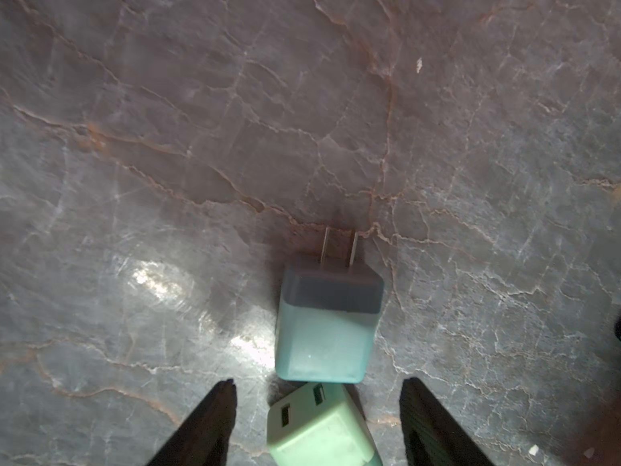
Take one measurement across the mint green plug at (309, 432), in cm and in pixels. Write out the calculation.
True size ~ 4.7 cm
Opposite edges: (267, 432), (369, 432)
Size in the image = 369 - 267 = 102 px
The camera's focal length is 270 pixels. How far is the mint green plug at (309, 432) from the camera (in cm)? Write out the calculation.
Depth = focal length * true size / size in the image = 270 * 4.7 / 102 = 12.4 cm
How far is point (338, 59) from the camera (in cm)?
11.8
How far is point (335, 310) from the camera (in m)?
0.109
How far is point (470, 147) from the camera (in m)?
0.135
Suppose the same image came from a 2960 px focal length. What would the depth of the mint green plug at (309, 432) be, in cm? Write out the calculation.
Depth = focal length * true size / size in the image = 2960 * 4.7 / 102 = 136.4 cm
